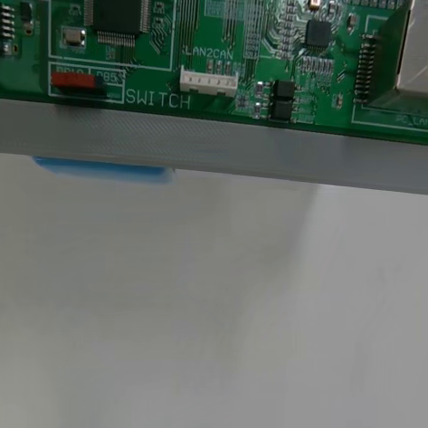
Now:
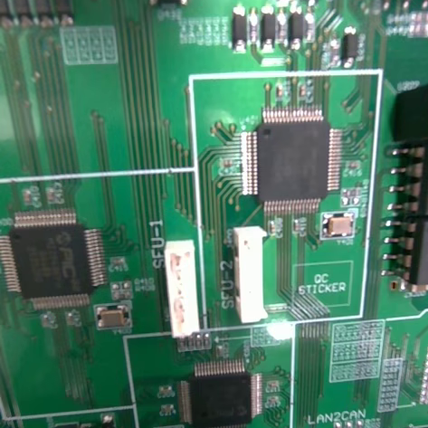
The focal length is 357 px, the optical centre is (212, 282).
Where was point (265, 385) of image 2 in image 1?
[153, 5]
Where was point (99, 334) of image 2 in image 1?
out of view
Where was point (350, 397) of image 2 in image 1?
[221, 36]
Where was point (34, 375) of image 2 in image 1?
out of view
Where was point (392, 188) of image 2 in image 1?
out of view
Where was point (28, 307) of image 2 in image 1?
out of view
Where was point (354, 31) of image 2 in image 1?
out of view
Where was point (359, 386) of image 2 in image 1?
[228, 26]
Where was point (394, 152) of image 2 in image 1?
out of view
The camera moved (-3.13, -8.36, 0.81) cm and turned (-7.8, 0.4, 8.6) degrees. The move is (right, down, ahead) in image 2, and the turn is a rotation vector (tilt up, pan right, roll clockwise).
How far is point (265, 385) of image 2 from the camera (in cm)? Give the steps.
Same point in image 1: (153, 5)
Lens distortion: too large to triangulate
Depth ≈ 5.9 cm
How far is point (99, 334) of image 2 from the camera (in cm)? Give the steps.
Same point in image 1: out of view, so can't triangulate
Depth ≈ 5.3 cm
